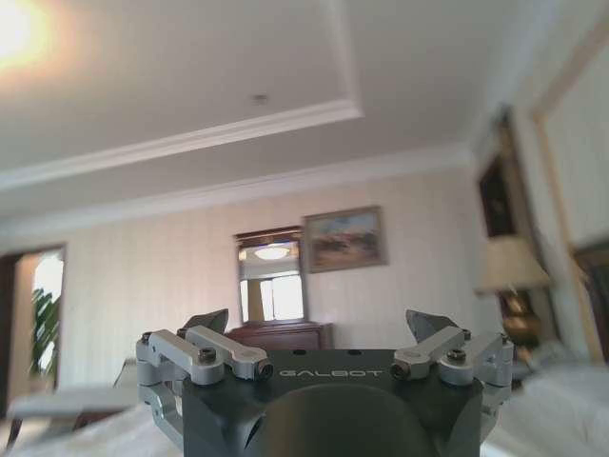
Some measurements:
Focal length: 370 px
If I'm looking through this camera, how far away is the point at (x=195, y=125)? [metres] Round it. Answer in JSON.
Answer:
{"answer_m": 3.1}
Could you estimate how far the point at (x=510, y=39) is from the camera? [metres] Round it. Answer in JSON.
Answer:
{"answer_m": 2.2}
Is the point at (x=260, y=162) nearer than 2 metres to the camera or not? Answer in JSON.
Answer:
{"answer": false}
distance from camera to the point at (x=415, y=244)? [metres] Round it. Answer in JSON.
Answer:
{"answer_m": 3.6}
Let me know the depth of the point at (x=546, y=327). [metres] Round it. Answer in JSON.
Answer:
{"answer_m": 2.3}
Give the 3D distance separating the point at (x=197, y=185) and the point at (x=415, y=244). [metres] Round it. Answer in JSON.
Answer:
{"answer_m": 2.4}
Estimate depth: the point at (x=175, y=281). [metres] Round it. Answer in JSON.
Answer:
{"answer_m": 4.1}
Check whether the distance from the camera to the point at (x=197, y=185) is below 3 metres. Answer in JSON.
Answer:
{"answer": false}
